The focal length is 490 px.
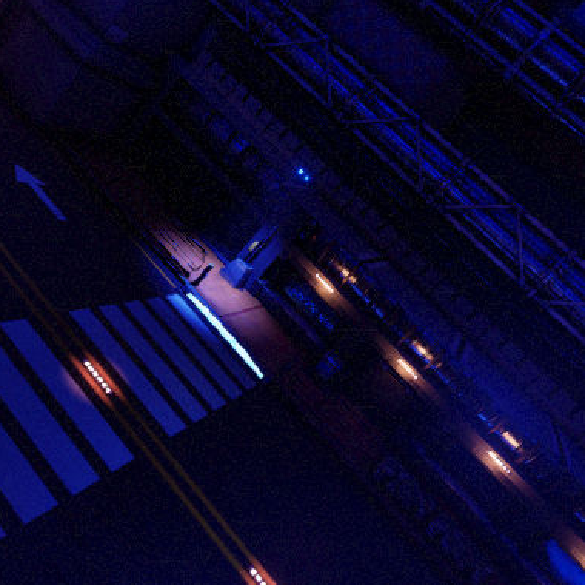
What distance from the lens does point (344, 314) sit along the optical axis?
21424 millimetres

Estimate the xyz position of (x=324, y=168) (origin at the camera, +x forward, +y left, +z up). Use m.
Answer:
(21.17, -1.46, 5.48)

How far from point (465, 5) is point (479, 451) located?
62.8 feet

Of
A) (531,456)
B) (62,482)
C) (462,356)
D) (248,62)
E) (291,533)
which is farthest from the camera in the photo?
(248,62)

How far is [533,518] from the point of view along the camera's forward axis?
19067 mm

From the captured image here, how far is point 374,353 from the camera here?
21.3m

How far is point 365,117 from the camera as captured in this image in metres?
18.7

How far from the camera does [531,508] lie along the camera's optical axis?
1918 cm

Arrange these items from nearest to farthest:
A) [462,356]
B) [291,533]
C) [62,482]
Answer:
[62,482] → [291,533] → [462,356]

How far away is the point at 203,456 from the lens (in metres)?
13.8

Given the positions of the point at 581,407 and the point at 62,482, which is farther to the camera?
the point at 581,407

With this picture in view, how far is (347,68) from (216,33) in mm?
7448

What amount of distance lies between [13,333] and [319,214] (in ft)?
31.8

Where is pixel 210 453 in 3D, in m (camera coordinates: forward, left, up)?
(14.07, 2.13, -4.29)

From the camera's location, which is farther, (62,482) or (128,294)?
(128,294)

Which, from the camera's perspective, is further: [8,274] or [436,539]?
[436,539]

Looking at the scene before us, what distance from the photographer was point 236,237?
2371cm

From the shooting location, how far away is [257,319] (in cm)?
2152

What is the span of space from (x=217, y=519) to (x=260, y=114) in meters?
16.5

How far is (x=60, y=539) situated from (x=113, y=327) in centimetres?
648

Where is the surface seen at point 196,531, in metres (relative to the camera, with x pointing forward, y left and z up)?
(11.97, 2.09, -5.36)

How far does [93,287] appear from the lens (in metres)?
16.1

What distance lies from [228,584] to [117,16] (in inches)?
803
